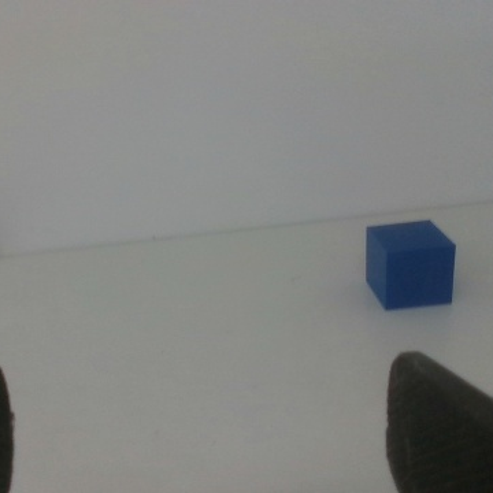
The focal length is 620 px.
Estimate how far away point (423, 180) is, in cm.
63.4
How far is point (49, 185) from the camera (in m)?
0.62
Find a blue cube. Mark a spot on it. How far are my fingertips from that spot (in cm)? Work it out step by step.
Where the fingertips would meet: at (205, 408), depth ≈ 11.9 cm
Blue cube: at (411, 251), depth ≈ 45.8 cm
Ahead = object depth − fingertip depth = 45.8 − 11.9 = 33.9 cm
Right of the fingertips ≈ 16.3 cm
Down from the fingertips ≈ -2.8 cm
Total distance = √(ahead² + right² + down²) = √(33.9² + 16.3² + (-2.8)²) = 37.7 cm
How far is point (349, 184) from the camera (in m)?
0.63
